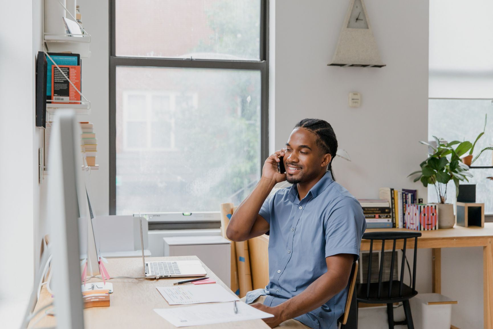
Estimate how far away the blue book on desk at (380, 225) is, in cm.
335.5
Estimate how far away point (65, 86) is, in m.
2.170
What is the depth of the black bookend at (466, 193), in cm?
370.3
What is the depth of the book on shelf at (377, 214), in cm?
336.3
